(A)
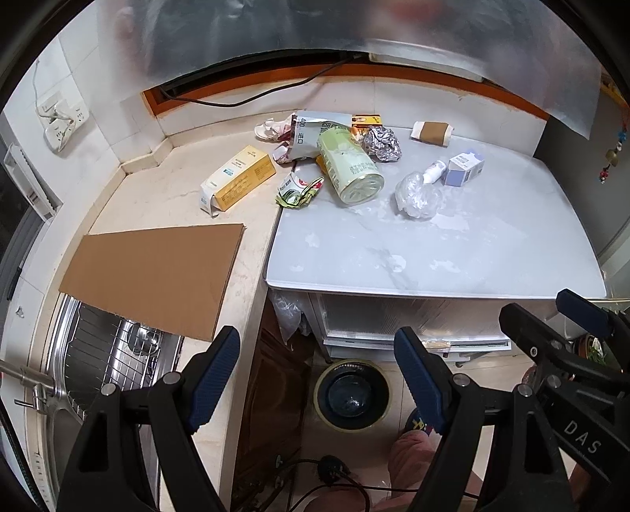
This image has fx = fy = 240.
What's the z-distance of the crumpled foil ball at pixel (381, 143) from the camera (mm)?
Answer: 366 mm
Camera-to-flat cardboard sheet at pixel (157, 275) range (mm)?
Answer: 305 mm
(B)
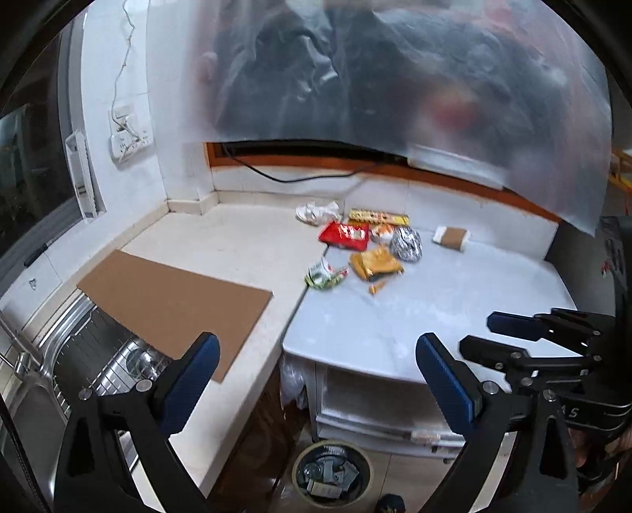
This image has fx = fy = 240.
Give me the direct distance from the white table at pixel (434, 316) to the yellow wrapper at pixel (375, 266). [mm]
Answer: 130 mm
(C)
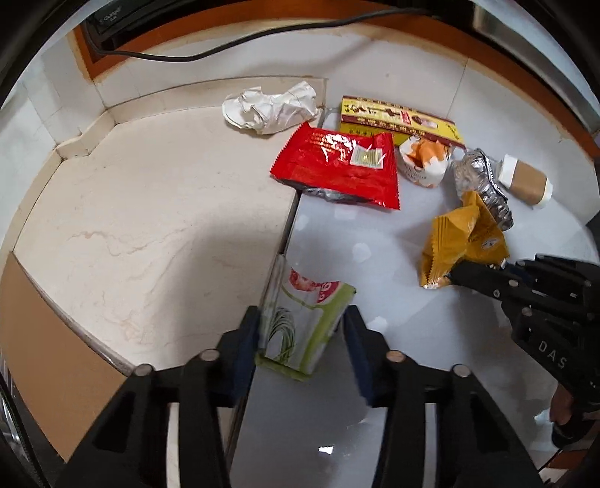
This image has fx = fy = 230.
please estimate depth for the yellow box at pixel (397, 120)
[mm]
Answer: 190 mm
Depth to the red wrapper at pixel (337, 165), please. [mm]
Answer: 184 mm
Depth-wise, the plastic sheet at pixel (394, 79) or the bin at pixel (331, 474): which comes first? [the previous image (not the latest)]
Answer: the plastic sheet
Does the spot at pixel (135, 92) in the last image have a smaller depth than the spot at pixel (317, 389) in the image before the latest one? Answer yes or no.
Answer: yes
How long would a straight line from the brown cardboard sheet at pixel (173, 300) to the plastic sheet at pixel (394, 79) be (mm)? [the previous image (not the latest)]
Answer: 568 mm
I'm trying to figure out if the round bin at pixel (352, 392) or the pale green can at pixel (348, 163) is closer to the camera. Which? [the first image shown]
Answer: the pale green can
